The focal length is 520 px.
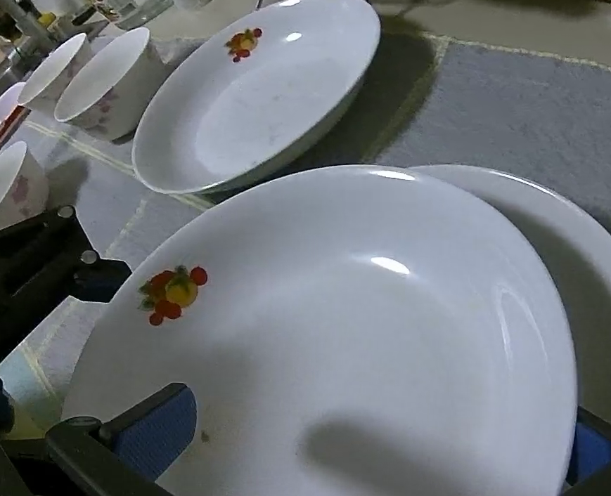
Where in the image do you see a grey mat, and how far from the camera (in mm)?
(559, 120), 222 mm

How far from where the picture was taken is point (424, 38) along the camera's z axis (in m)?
0.304

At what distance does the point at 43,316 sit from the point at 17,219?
0.811 feet

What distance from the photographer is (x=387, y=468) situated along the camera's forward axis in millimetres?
137

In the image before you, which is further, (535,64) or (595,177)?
(535,64)

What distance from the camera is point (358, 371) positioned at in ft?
0.523

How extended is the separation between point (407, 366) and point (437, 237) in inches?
1.57

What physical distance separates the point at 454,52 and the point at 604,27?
9.1 centimetres

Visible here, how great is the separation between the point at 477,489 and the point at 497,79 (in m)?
0.215

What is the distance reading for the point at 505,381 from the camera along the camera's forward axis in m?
0.123

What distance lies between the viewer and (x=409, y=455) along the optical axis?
5.32 inches

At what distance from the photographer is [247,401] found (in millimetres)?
173

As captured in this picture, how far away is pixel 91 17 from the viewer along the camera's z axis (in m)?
0.805

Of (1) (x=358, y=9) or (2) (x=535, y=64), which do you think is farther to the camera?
(1) (x=358, y=9)

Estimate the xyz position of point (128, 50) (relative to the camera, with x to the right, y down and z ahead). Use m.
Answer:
(-0.164, -0.178, 0.433)

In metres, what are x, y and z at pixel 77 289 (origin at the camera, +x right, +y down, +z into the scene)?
(-0.097, 0.017, 0.206)

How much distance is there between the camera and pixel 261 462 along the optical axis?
0.516ft

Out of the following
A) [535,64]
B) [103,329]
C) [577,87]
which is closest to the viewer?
[103,329]
